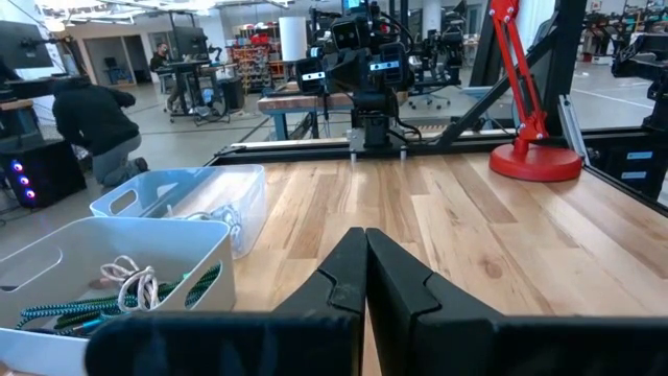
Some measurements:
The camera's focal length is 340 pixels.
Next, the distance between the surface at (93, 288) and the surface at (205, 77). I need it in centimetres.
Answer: 519.2
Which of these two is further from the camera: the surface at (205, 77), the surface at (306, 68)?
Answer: surface at (205, 77)
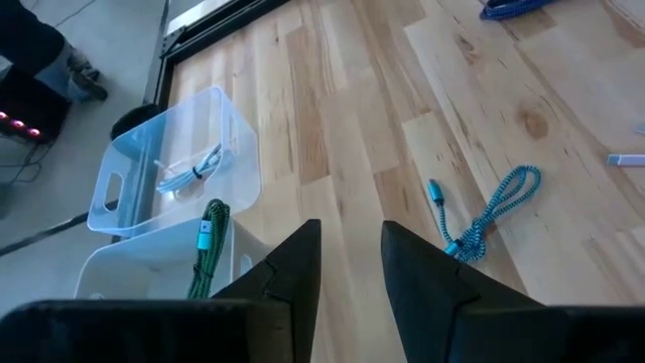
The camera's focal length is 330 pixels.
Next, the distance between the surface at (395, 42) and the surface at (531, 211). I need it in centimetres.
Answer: 26.3
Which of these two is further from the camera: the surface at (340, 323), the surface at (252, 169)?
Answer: surface at (252, 169)
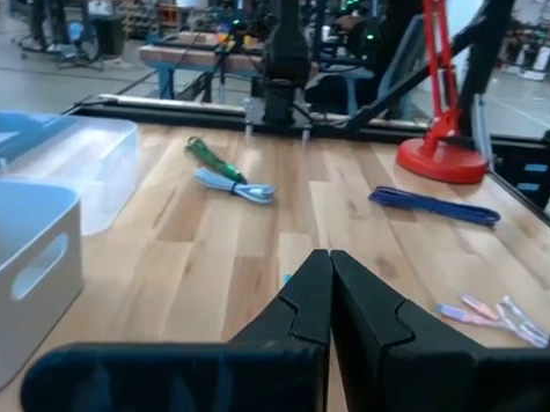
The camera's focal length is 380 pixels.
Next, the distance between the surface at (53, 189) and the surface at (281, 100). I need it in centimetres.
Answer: 47.8
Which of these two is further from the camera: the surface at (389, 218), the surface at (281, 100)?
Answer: surface at (281, 100)
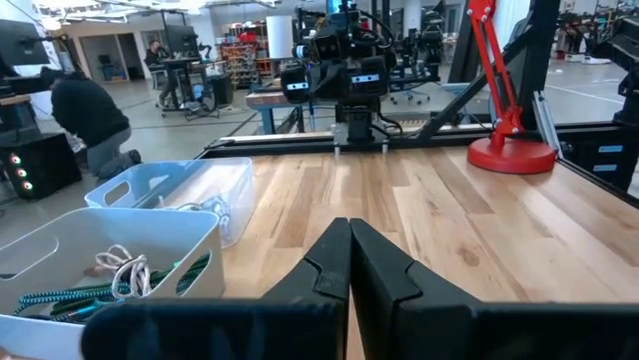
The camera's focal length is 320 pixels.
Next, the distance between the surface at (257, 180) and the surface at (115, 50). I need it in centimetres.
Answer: 549.0
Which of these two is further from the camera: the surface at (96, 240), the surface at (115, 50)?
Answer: surface at (115, 50)
